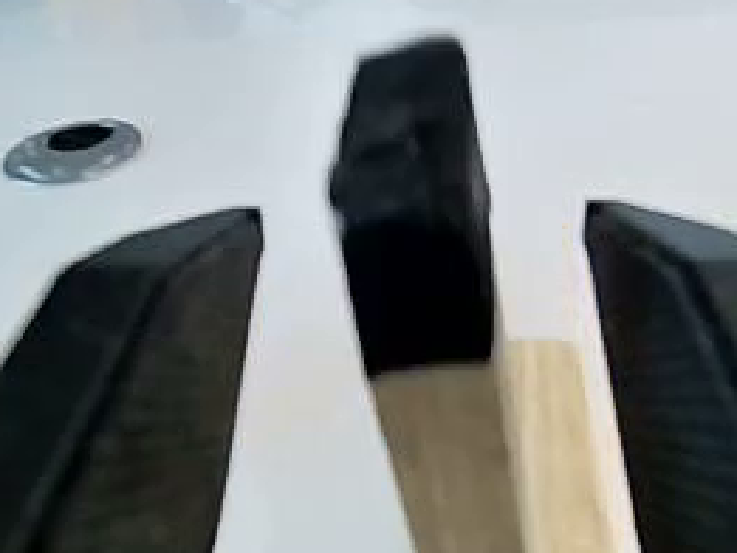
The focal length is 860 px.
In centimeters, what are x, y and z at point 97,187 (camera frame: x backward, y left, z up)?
(-36.1, 11.4, 3.8)

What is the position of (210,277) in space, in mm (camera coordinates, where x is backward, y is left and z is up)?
(-84, 15, 0)

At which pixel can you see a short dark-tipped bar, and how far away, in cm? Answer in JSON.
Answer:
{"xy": [422, 416], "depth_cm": 8.3}

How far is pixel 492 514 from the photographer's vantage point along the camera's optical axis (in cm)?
9.1

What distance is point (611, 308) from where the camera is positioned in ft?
0.312

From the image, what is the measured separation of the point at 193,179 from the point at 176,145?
3.5cm

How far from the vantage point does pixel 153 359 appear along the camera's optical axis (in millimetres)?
73

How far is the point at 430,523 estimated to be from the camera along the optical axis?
0.092 metres

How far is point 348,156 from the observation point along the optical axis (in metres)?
0.077

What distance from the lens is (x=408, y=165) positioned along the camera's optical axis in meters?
0.073

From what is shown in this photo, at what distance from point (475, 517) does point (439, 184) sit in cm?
3.9

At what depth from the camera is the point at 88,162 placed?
0.374 m

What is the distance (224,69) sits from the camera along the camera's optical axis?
17.97 inches

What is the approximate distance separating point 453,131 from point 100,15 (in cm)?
53.3
